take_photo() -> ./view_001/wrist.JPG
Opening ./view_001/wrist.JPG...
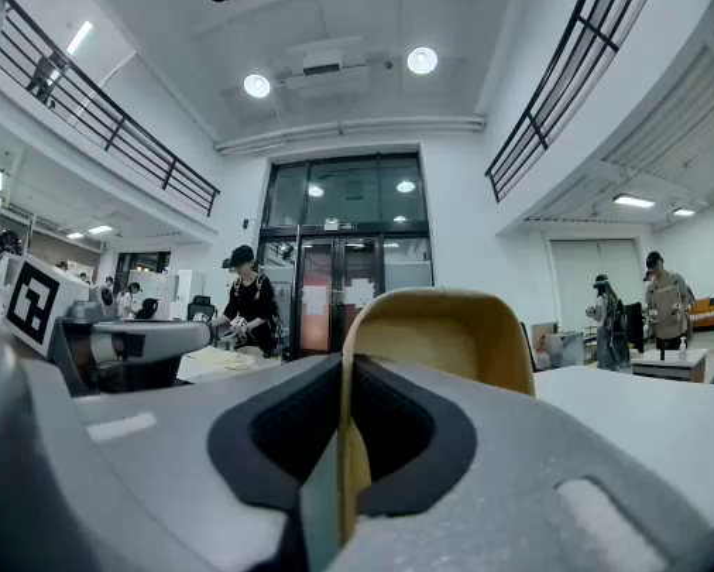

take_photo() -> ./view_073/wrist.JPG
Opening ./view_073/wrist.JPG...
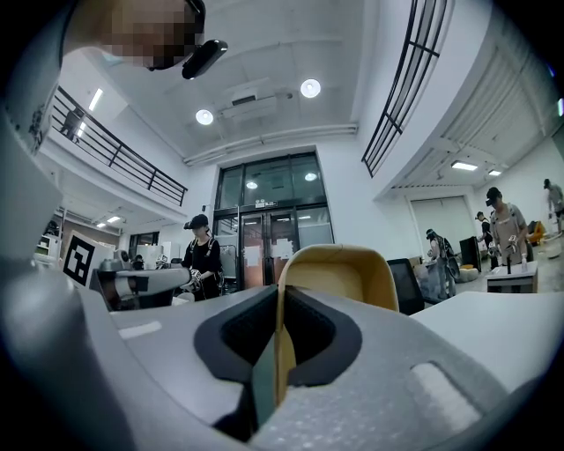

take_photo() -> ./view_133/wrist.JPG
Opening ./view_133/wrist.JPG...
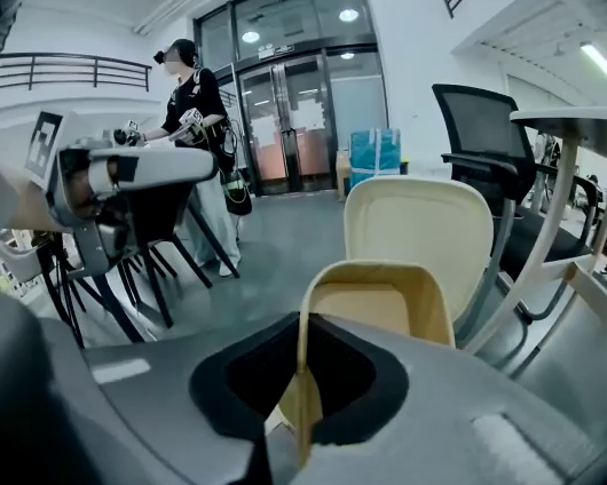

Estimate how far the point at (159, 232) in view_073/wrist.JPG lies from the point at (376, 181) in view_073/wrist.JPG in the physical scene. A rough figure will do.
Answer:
Around 7.7 metres
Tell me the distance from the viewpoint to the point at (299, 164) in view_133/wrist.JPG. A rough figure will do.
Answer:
Around 3.0 metres
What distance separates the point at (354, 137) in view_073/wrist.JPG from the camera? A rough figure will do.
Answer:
Around 3.6 metres
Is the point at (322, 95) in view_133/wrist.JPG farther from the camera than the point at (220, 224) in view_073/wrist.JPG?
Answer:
No
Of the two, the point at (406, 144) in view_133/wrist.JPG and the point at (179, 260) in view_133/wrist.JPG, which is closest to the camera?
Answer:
The point at (179, 260) in view_133/wrist.JPG
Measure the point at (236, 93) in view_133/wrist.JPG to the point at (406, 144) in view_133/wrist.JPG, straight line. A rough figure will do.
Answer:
Around 3.1 metres
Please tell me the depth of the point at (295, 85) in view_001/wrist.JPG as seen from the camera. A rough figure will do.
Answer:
Around 2.9 metres
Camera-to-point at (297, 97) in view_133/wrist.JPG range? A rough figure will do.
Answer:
Around 2.4 metres
